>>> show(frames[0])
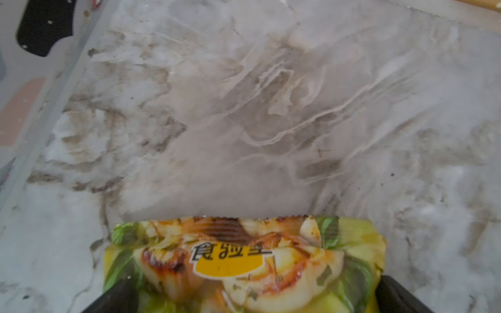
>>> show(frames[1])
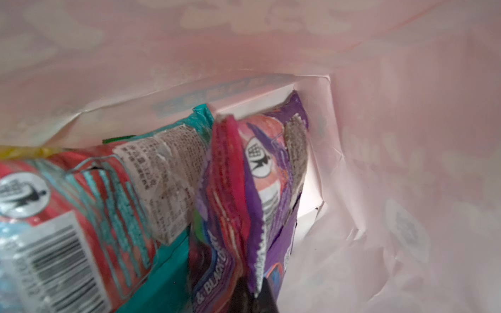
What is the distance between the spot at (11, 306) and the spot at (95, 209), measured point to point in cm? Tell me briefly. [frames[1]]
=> About 2.8 centimeters apart.
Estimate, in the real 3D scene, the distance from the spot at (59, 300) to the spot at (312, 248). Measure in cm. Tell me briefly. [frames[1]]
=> Roughly 17.9 centimeters.
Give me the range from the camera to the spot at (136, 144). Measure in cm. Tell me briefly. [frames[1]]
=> It's 10.1 centimeters away.
